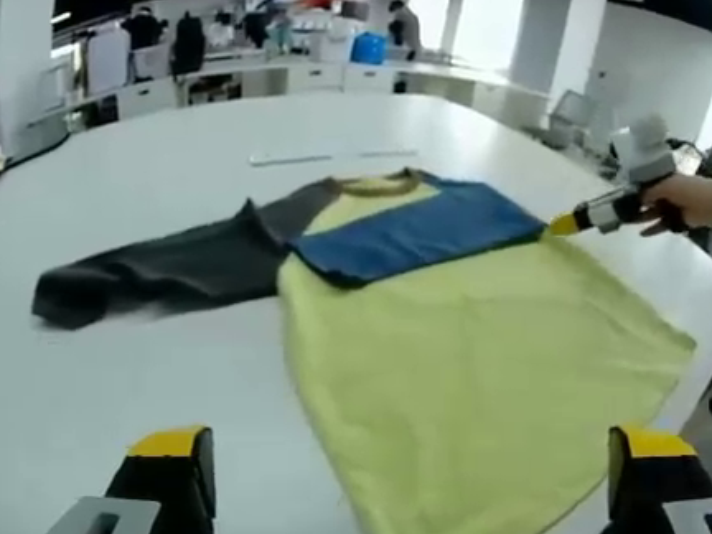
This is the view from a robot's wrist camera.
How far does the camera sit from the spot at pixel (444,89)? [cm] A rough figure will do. 304 cm
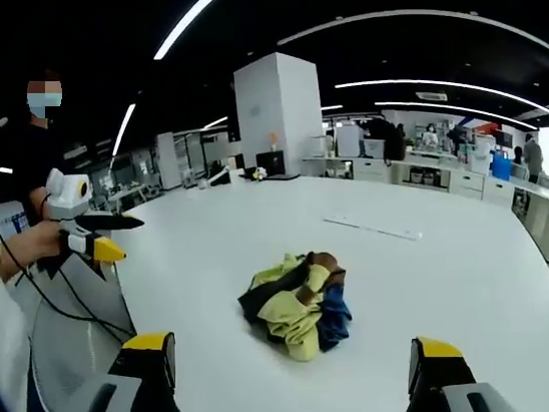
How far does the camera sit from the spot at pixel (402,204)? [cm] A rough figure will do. 68 cm
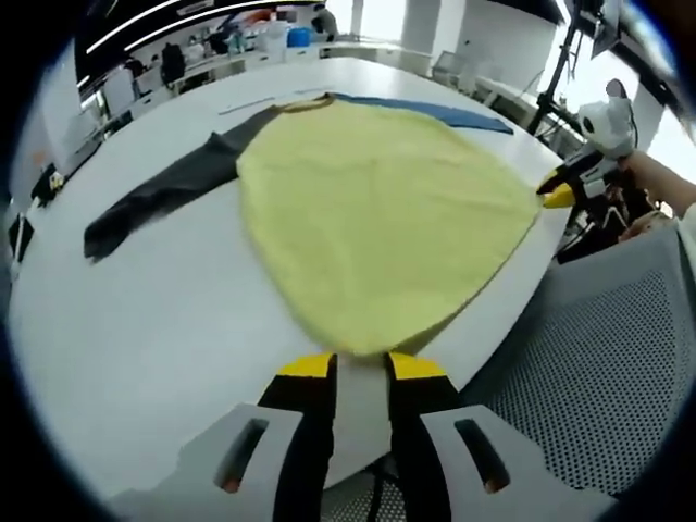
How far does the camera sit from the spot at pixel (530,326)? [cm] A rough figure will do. 15 cm
